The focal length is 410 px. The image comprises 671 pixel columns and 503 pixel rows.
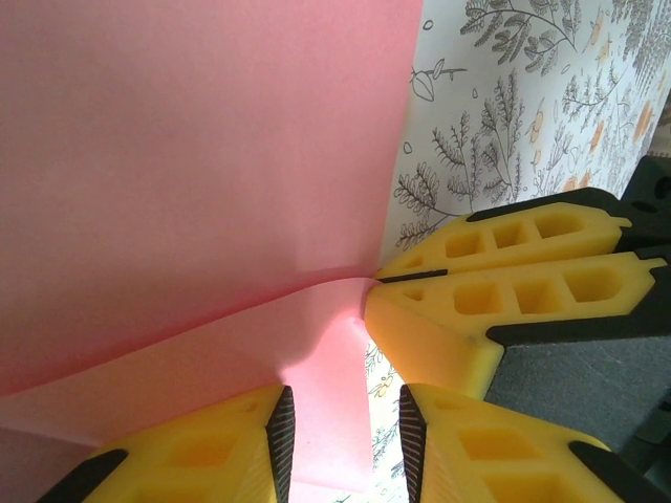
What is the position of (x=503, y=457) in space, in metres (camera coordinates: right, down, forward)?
(0.028, 0.035, 0.070)

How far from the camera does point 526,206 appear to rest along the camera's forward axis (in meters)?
0.12

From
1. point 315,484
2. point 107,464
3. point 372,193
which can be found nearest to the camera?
point 107,464

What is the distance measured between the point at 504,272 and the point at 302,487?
3.56 inches

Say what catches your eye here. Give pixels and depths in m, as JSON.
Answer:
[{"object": "sheet", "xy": [189, 157], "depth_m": 0.065}]

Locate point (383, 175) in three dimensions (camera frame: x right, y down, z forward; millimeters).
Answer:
(11, -20, 106)

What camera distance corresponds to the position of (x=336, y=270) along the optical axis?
104 millimetres

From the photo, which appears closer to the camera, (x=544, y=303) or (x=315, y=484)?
(x=544, y=303)

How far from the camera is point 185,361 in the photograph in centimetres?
7.5

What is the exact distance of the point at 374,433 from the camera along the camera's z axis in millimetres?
156

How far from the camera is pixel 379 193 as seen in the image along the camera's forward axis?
4.23 inches

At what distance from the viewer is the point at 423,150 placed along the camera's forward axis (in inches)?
4.59

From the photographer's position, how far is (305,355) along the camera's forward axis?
0.332ft

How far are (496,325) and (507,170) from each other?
0.354 feet

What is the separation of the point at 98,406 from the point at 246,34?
0.06 meters

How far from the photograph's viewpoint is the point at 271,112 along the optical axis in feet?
0.24

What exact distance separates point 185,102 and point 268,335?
0.166 feet

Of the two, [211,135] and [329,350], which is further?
[329,350]
